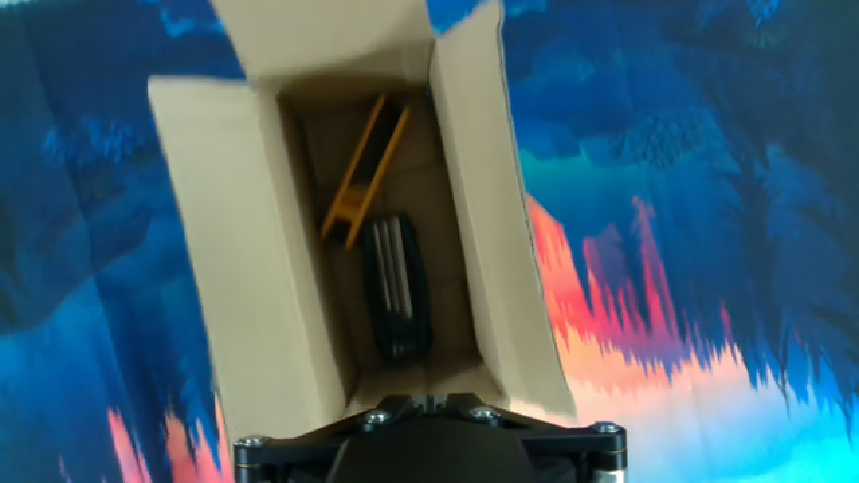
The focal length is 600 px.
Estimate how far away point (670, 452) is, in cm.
50.8
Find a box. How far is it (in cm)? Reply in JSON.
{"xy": [261, 134], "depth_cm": 33.7}
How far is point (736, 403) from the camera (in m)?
0.511
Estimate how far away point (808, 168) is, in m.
0.507
